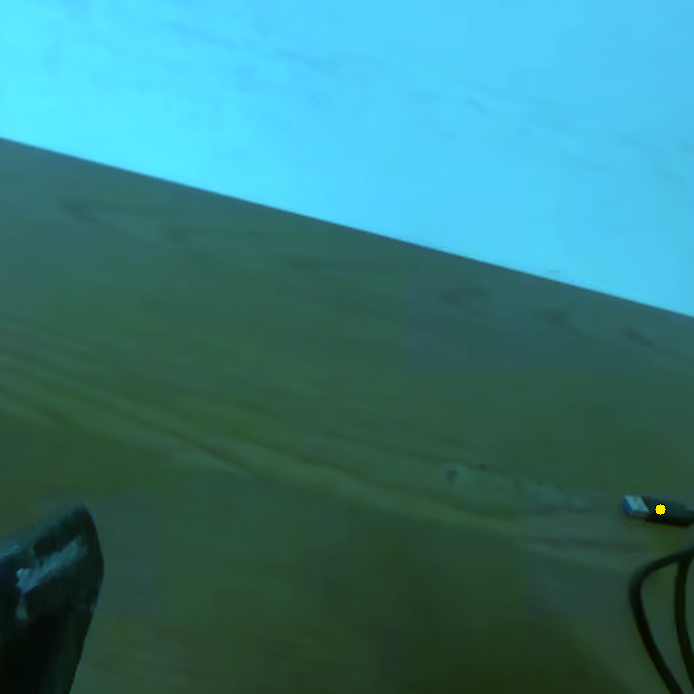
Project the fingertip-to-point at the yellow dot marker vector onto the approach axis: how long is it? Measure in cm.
22.3cm along the approach axis.

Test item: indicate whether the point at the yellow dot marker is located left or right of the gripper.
Right, as far as I can tell.

